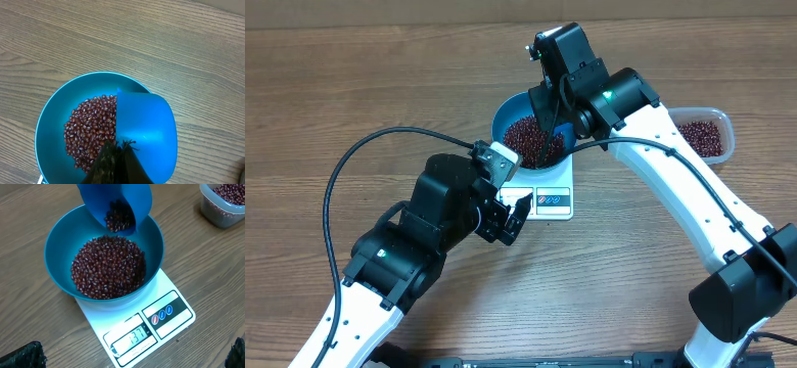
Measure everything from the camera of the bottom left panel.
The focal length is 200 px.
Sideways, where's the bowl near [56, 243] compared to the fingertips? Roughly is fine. Measured sideways from the fingers, the position of the bowl near [56, 243] is 12cm left.
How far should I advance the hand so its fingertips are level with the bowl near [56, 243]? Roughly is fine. Moving straight along its axis, the tool tip reaches the level of the bowl near [56, 243] after 22cm.
